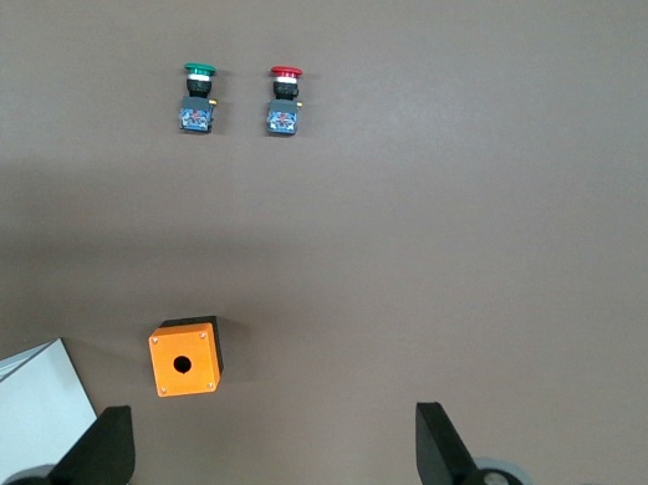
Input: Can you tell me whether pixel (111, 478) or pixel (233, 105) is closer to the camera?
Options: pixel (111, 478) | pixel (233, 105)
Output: pixel (111, 478)
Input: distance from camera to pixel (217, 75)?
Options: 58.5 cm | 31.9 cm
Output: 58.5 cm
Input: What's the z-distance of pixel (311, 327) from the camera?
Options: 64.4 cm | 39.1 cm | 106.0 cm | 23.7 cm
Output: 64.4 cm
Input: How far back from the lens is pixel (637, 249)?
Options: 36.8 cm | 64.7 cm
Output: 64.7 cm
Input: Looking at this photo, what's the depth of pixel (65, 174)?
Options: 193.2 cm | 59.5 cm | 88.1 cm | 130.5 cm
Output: 59.5 cm
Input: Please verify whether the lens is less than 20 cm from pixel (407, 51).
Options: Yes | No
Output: No
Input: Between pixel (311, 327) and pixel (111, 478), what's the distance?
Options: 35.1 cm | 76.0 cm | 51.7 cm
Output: 51.7 cm
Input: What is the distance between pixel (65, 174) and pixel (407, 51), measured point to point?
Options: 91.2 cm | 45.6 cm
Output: 45.6 cm
